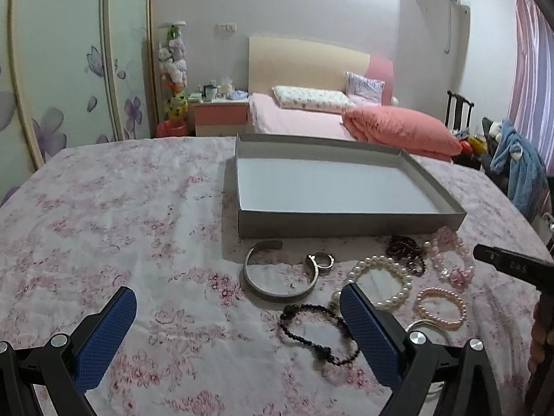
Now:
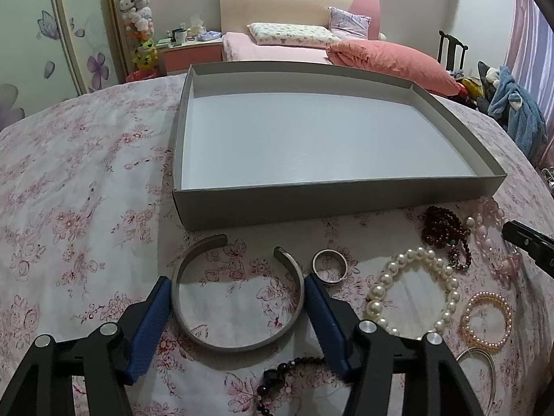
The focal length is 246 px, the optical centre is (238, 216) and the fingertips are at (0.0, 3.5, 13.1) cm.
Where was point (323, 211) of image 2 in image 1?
[324, 232]
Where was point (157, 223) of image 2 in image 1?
[220, 232]
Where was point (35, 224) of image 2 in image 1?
[122, 224]
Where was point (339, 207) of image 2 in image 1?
[334, 230]
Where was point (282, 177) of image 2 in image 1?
[302, 209]
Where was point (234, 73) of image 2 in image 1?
[268, 143]
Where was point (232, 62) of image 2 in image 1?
[265, 132]
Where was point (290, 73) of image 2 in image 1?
[311, 145]
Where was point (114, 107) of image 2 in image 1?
[176, 155]
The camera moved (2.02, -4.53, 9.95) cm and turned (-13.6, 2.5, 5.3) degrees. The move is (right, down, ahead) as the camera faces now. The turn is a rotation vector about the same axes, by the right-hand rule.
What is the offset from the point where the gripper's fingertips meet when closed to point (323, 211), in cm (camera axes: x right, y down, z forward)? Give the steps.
Same point in image 1: (324, 232)
Lens distortion: small
Without the rotation = (324, 232) rotated by (13.6, -2.5, -5.3) degrees = (312, 166)
Shift in y = 166 − 211 = -45 px
Pixels from centre = 166 − 216 = -50 px
Depth = (focal length × move down − pixels from centre × move ahead) / shift = (246 × (-4.53) − (-50) × 9.95) / (-45) = (-1114.38 − (-497.5)) / (-45) = -616.88 / (-45) = 13.7 cm
Right of the camera ≈ 4.9 cm
Down from the camera ≈ -0.3 cm
Offset = (right, down, depth) − fingertips = (4.9, -0.3, 13.7) − (0.0, 3.5, 13.1) = (4.9, -3.8, 0.6) cm
Between the fingers? no
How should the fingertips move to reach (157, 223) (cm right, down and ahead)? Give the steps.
Same point in image 1: (220, 232)
Lens distortion: small
Without the rotation = (220, 232) rotated by (13.6, -2.5, -5.3) degrees = (208, 175)
Shift in x = 208 − 157 = 51 px
Pixels from centre = 208 − 238 = -30 px
Depth = (focal length × move right − pixels from centre × move ahead) / shift = (246 × 2.02 − (-30) × 9.95) / 51 = (496.92 − (-298.5)) / 51 = 795.42 / 51 = 15.6 cm
Right of the camera ≈ -5.3 cm
Down from the camera ≈ 0.4 cm
Offset = (right, down, depth) − fingertips = (-5.3, 0.4, 15.6) − (0.0, 3.5, 13.1) = (-5.3, -3.1, 2.5) cm
Between the fingers? no
